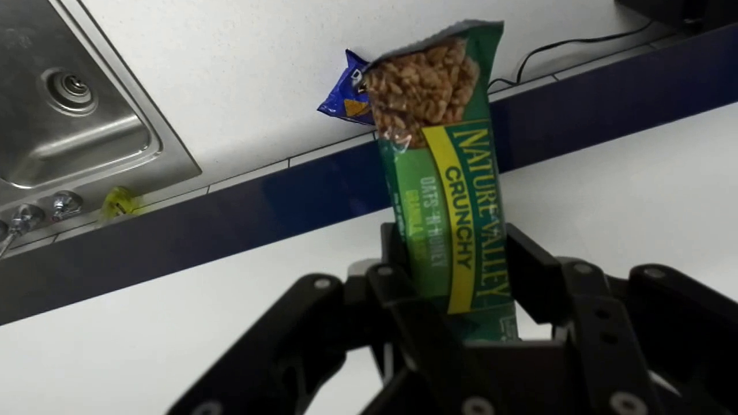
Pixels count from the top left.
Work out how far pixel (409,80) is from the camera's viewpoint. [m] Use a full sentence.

Pixel (409,80) is at a depth of 0.140m.

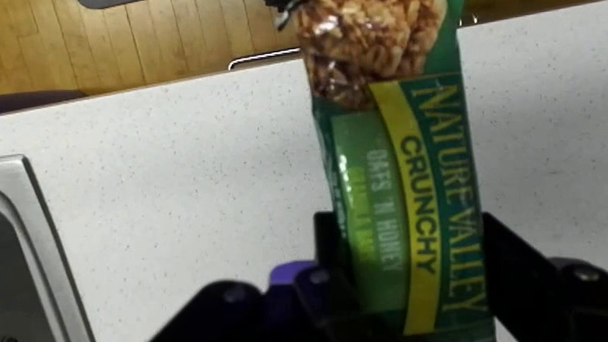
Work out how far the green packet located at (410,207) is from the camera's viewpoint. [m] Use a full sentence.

The green packet located at (410,207) is at a depth of 0.143m.

